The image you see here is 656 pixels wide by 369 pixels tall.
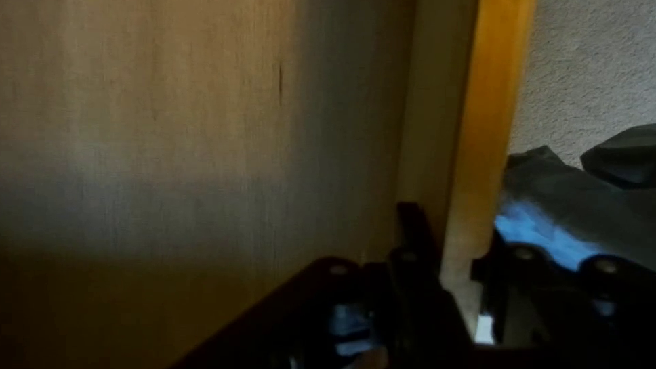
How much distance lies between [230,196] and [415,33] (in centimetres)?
11.7

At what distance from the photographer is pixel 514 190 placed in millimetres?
293

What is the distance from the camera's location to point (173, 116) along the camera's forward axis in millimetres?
235

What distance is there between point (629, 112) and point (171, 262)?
83.0cm

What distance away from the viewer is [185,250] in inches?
10.12

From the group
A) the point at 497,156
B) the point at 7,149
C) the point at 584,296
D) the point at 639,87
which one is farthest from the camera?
the point at 639,87

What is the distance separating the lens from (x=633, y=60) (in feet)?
2.595

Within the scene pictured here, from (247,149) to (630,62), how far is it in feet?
2.599

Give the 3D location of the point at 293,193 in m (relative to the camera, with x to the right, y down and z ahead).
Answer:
(-0.017, 0.005, 0.246)

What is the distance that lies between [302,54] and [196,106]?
2.16 inches

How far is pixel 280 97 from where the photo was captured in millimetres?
231

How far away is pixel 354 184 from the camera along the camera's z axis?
0.244 m

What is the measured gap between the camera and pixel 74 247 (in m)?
0.259

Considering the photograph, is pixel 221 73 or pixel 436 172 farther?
pixel 221 73

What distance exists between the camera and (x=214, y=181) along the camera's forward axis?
24.4cm

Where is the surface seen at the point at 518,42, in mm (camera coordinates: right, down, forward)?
(46, -34, 116)

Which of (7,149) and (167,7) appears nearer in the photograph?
(167,7)

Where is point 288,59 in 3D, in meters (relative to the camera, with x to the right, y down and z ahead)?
(-0.018, -0.057, 0.225)

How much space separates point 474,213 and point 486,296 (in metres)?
0.025

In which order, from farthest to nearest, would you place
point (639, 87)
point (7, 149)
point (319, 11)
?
point (639, 87)
point (7, 149)
point (319, 11)

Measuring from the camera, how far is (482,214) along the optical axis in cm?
13.0
